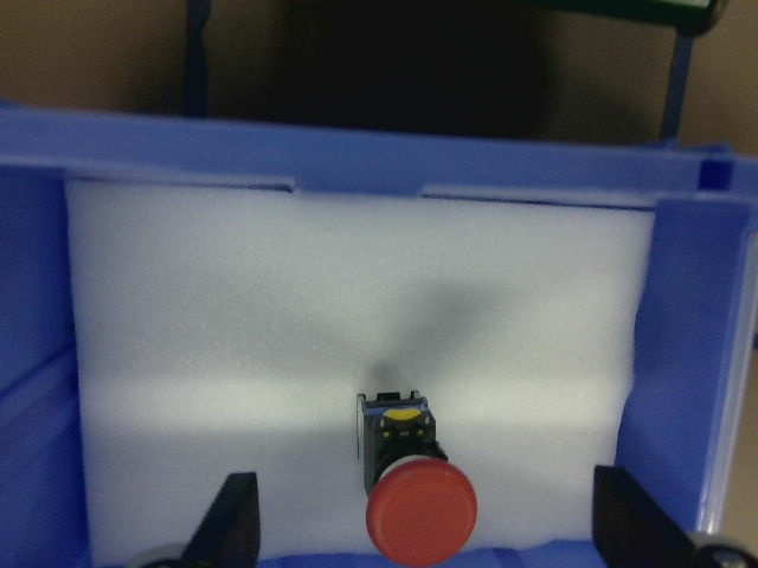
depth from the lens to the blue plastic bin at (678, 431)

9.6 in

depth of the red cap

7.2 in

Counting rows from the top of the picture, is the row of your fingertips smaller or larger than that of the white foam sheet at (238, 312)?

Larger

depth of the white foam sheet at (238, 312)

9.5 in

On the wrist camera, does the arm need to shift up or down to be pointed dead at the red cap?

Down

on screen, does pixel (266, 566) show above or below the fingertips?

Below

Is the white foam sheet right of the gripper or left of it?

Left

